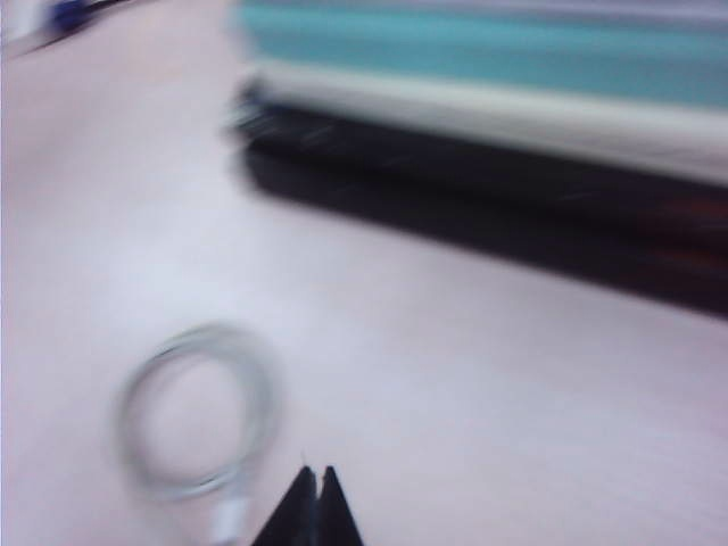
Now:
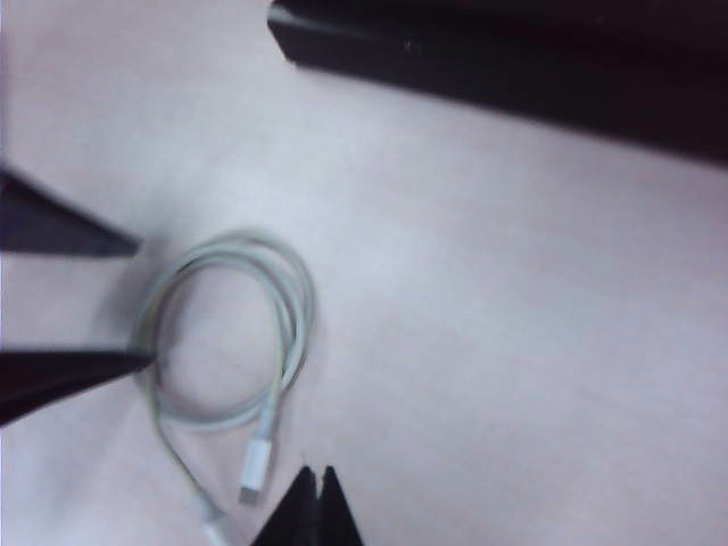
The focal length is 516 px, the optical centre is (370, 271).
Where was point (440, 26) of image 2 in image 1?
[372, 177]
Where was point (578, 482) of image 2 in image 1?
[482, 513]
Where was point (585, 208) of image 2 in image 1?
[478, 306]
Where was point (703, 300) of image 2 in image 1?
[560, 371]
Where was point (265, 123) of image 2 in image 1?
[232, 238]
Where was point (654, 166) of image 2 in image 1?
[522, 276]
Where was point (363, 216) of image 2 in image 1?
[314, 312]
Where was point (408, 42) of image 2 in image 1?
[349, 186]
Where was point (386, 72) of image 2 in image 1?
[331, 203]
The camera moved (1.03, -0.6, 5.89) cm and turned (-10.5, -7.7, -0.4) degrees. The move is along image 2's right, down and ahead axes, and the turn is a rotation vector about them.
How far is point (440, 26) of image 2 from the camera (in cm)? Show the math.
In image 1: (372, 177)
Lens distortion: small
Corrected for the turn = (372, 177) rotated by (10.5, 7.7, 0.4) degrees = (445, 73)
Parallax in y = 73 - 26 = 47 px
Pixels from centre = 73 - 271 = -198 px
Depth = (focal length * move down - pixels from centre * move ahead) / parallax = (516 * (-0.6) - (-198) * 5.89) / 47 = (-309.6 - (-1166.22)) / 47 = 856.62 / 47 = 18.2 cm
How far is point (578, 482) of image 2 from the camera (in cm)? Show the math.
In image 1: (482, 513)
Lens distortion: small
Corrected for the turn = (482, 513) rotated by (10.5, 7.7, 0.4) degrees = (546, 413)
Parallax in y = 413 - 482 = -69 px
Pixels from centre = 413 - 271 = 142 px
Depth = (focal length * move down - pixels from centre * move ahead) / parallax = (516 * (-0.6) - 142 * 5.89) / (-69) = (-309.6 - 836.38) / (-69) = -1145.98 / (-69) = 16.6 cm
